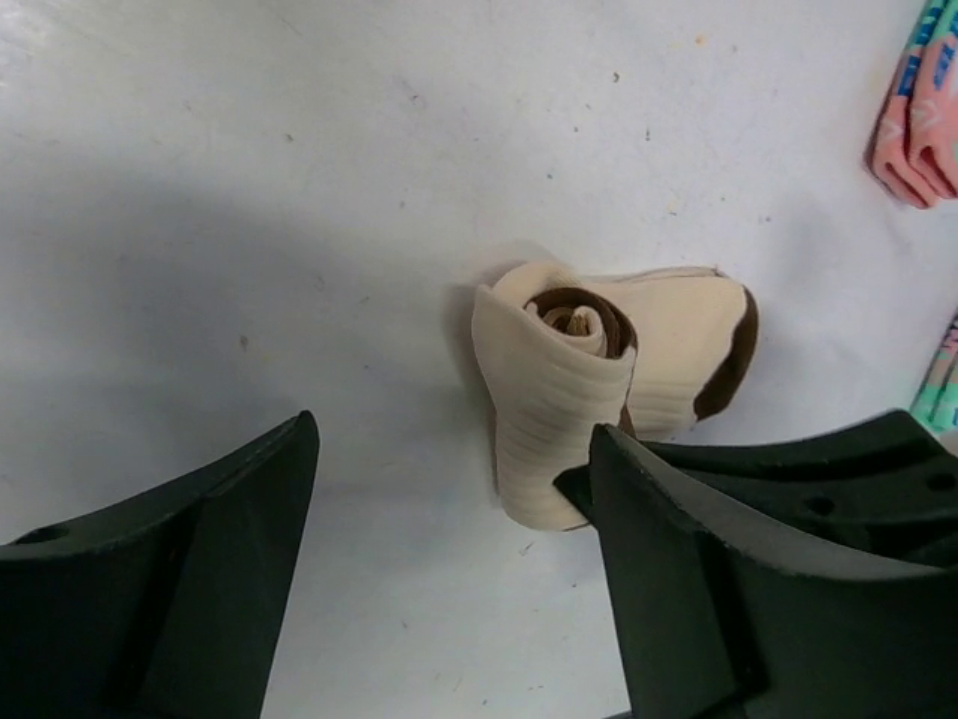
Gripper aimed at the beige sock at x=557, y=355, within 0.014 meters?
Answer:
No.
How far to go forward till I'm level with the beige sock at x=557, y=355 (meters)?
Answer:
0.022 meters.
